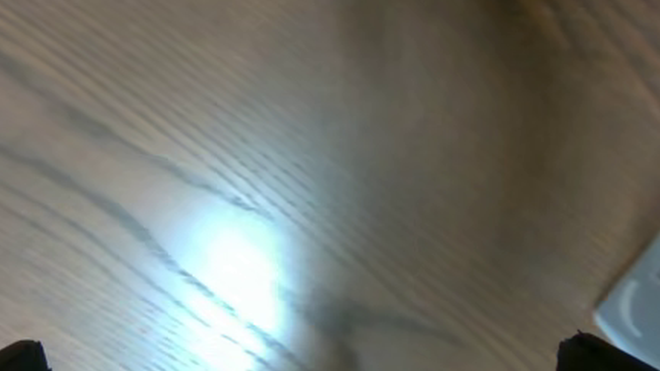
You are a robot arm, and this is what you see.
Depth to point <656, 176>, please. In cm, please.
30.3 cm
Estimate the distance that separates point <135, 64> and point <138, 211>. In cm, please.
9.0 cm
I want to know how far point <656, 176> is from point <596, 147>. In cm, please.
4.2 cm
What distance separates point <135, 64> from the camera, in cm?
29.1 cm
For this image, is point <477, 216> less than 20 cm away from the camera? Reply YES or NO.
NO
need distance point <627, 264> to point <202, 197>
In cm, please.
27.0 cm
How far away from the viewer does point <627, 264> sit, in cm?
31.5 cm
